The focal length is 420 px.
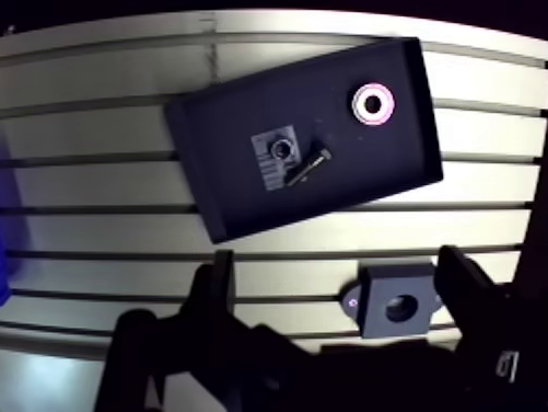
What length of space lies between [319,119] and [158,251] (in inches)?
7.64

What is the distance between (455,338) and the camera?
0.45 meters

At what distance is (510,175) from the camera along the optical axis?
0.38 m

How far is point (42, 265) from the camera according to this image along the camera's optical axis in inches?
15.47

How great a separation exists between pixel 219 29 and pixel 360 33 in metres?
0.12

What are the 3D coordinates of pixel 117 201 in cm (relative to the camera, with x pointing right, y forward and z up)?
(-14.4, 36.9, 0.5)

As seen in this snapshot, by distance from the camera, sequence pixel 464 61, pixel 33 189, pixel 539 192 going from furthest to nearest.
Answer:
1. pixel 539 192
2. pixel 33 189
3. pixel 464 61

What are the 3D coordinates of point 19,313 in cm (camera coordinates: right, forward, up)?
(-29.8, 41.5, -12.6)

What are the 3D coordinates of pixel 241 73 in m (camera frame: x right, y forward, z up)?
(-0.027, 0.334, 0.109)

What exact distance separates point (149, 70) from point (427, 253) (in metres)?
0.32

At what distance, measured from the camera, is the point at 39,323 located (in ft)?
1.38

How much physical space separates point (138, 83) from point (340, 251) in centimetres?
24.4

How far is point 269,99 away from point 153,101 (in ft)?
0.33

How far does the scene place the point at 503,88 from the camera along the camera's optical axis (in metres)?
0.34

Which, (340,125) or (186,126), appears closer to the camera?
(186,126)

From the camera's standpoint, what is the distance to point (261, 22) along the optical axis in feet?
1.05

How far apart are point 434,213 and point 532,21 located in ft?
4.08

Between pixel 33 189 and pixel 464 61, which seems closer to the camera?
pixel 464 61

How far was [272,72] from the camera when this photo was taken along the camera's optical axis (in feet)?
1.03

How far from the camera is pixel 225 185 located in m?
0.36

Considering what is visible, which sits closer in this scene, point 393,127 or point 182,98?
point 182,98

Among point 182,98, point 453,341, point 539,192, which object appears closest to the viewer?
point 182,98

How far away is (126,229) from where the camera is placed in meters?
0.38
